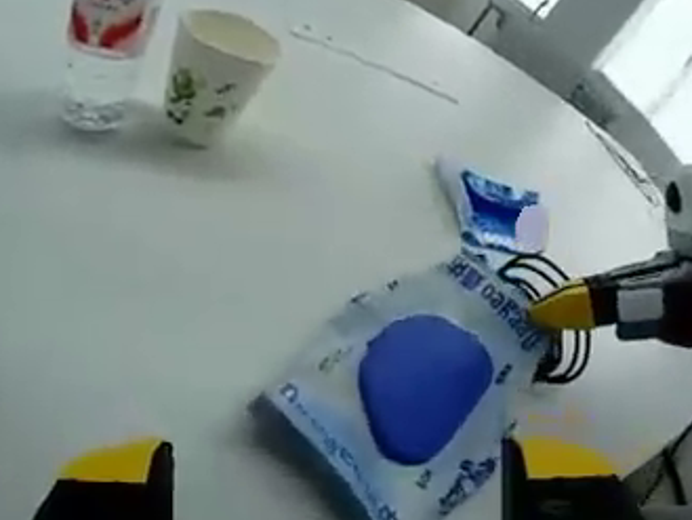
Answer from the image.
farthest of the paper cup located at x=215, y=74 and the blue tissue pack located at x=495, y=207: the blue tissue pack
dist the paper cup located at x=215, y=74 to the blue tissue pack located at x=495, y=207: 30.2 cm
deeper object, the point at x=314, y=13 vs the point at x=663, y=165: the point at x=663, y=165
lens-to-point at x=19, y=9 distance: 28.3 cm
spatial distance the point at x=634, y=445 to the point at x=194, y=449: 40.5 cm
